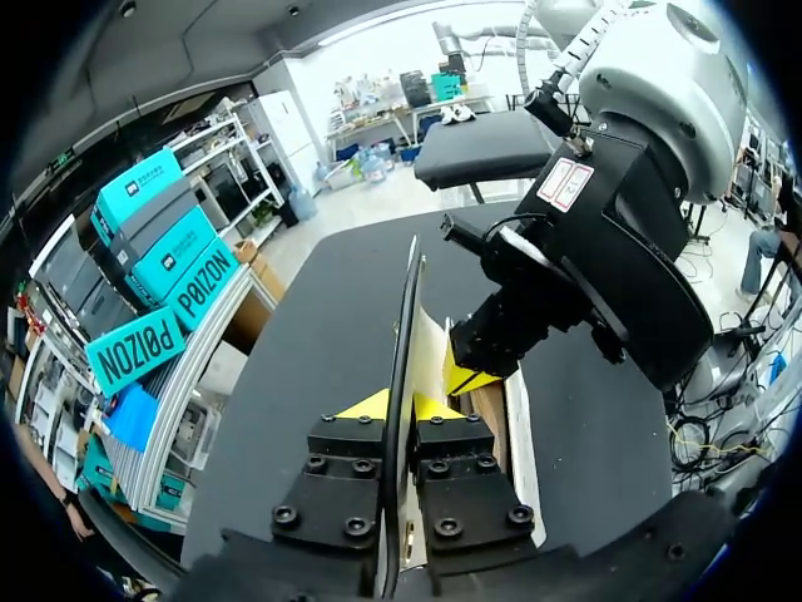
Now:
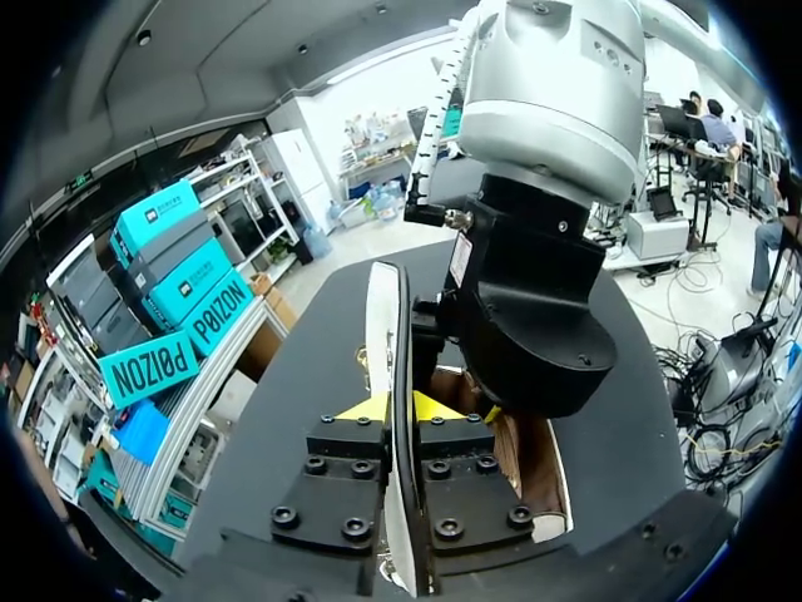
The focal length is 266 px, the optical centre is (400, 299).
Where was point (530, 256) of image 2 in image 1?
moved
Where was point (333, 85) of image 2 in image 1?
[325, 47]
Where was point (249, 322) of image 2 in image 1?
[235, 292]
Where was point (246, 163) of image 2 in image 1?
[231, 126]
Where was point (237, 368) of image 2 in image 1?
[224, 339]
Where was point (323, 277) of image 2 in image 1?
[311, 244]
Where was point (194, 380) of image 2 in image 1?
[181, 357]
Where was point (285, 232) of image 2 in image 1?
[270, 195]
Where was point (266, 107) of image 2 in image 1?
[253, 69]
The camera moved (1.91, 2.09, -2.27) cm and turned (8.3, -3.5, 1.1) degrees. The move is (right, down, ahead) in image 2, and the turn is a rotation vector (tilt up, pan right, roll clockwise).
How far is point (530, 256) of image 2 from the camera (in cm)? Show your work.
Match in image 1: it moved, so can't triangulate
Depth by eye ≈ 10.6 cm
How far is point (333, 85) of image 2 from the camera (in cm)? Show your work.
Match in image 1: (325, 47)
Lens distortion: too large to triangulate
Depth by eye ≈ 377.4 cm
